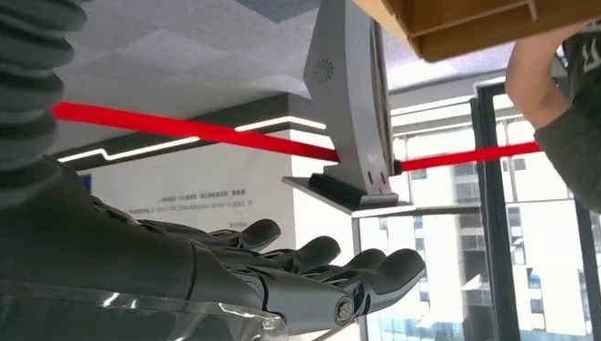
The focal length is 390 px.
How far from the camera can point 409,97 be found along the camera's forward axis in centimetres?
352.7

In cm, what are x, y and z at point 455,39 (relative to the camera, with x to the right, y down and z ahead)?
(13.5, -11.4, 33.0)

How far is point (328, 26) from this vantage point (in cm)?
142.8

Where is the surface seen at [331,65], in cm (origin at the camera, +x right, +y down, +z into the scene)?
(11.5, -38.2, 140.4)

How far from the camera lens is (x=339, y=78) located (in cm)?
138.4

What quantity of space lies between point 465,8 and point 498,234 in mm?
3009

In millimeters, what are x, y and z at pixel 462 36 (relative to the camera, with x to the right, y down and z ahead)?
(140, -115, 326)

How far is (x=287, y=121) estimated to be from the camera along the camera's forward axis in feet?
10.912

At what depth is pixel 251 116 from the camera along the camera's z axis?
348.2cm

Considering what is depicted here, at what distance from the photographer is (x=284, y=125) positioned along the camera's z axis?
3.355 meters

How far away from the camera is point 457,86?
330.5cm

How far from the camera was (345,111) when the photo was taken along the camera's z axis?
1.364 meters

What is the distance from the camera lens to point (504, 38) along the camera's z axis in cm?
30.5
